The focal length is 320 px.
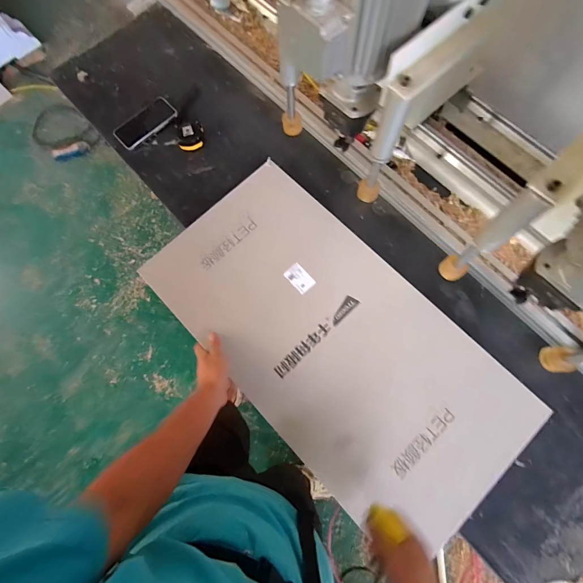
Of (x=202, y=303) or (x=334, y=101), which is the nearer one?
(x=334, y=101)

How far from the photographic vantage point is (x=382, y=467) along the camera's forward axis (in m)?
0.563

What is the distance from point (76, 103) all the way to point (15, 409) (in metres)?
1.303

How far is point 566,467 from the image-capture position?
23.05 inches

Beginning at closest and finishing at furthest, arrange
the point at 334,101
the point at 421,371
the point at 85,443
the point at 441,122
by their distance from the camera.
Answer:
1. the point at 334,101
2. the point at 421,371
3. the point at 441,122
4. the point at 85,443

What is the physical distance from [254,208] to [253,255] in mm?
111

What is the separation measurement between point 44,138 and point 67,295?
0.948m

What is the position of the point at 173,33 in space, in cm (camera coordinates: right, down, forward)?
(-32.0, -69.8, 86.4)

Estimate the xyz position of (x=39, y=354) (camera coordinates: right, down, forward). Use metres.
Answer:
(-1.110, 0.276, 1.407)

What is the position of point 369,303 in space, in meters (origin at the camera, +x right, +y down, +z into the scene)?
(0.156, 0.023, 0.638)

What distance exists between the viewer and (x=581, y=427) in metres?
0.591

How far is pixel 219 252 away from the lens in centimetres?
68.0

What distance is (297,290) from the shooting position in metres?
0.654

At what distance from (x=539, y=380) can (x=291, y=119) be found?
72.2 centimetres

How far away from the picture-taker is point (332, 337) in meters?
0.631

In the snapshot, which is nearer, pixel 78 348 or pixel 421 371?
pixel 421 371

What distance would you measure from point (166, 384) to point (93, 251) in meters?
0.736

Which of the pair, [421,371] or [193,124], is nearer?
[421,371]

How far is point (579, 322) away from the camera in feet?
2.021

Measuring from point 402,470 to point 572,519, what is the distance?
0.965 ft

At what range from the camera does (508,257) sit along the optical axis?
2.139 ft

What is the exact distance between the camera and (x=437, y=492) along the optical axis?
21.49 inches

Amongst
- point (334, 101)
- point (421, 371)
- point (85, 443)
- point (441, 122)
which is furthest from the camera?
point (85, 443)
